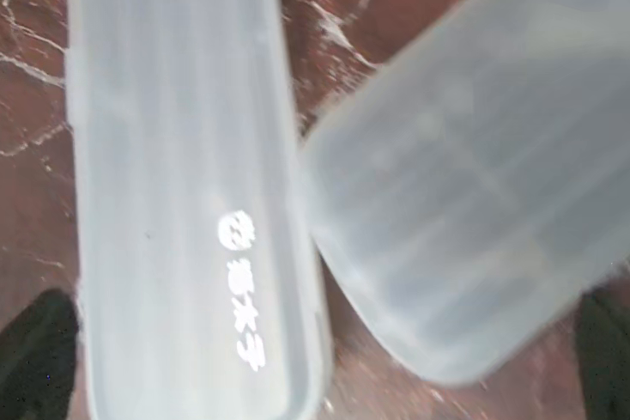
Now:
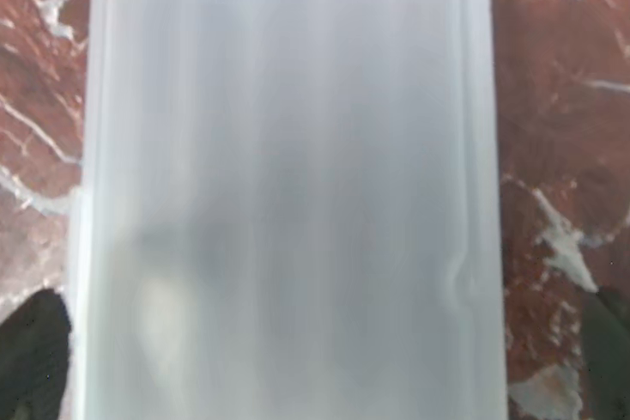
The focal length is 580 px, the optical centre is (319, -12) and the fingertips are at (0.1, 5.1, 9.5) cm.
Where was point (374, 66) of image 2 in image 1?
out of view
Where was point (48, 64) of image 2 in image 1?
[54, 7]
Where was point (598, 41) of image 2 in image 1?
out of view
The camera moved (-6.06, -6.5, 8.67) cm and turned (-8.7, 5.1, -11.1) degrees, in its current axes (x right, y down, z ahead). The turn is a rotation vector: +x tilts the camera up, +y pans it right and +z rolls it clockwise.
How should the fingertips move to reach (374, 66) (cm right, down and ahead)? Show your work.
In image 1: out of view, so can't triangulate
Estimated depth: about 11.8 cm
Right of the camera = (x - centre x) * depth / focal length = (374 - 319) * 11.8 / 580 = 1.1 cm
Down from the camera = (y - centre y) * depth / focal length = (66 - (-12)) * 11.8 / 580 = 1.6 cm
Offset = (right, down, depth) - fingertips = (1.1, 1.6, 11.8) - (0.1, 5.1, 9.5) = (1.0, -3.5, 2.3) cm
Would closing now pinch that exact spot? no
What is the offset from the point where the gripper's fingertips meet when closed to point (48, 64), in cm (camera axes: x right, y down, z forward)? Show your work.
In image 1: (54, 7)
Lens distortion: small
Corrected for the turn = (54, 7) rotated by (8.7, -5.1, 11.1) degrees = (-5, -142)
Disparity in y = -142 - 64 = -206 px
Pixels from centre = -142 - (-12) = -130 px
Depth = (focal length * move down - pixels from centre * move ahead) / disparity = (580 * (-6.5) - (-130) * 8.67) / (-206) = (-3770 - (-1127.1)) / (-206) = -2642.9 / (-206) = 12.8 cm
Right of the camera = (x - centre x) * depth / focal length = (48 - 319) * 12.8 / 580 = -6.0 cm
Down from the camera = (y - centre y) * depth / focal length = (64 - (-12)) * 12.8 / 580 = 1.7 cm
Offset = (right, down, depth) - fingertips = (-6.0, 1.7, 12.8) - (0.1, 5.1, 9.5) = (-6.1, -3.4, 3.3) cm
Would closing now pinch that exact spot? no
